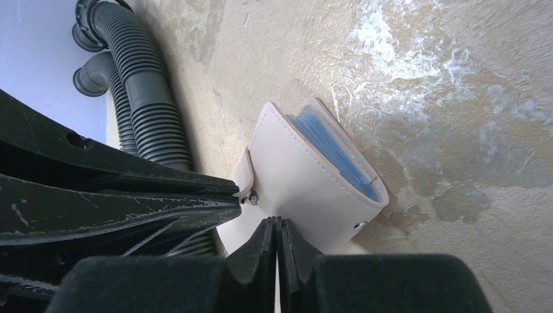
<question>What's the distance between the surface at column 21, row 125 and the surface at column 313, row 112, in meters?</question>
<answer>0.125 m</answer>
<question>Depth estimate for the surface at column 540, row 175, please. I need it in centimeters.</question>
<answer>9.2 cm</answer>
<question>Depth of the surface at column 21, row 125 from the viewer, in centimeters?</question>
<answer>9.2 cm</answer>
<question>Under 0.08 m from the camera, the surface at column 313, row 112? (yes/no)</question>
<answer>no</answer>
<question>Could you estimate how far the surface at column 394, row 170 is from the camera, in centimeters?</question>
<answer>12.9 cm</answer>
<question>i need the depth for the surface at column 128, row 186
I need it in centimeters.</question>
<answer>11.7 cm</answer>
